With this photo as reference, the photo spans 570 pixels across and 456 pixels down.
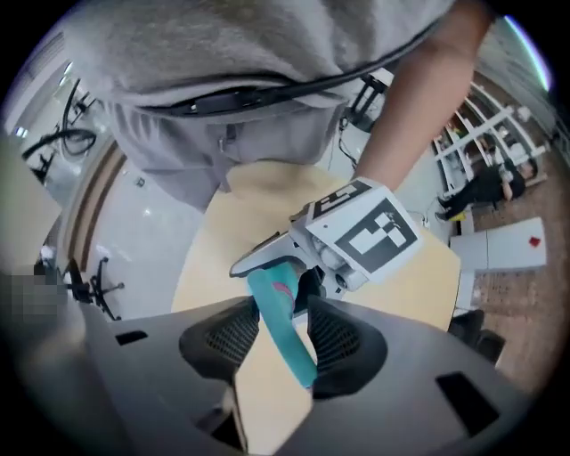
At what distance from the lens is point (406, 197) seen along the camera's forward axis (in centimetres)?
133.7
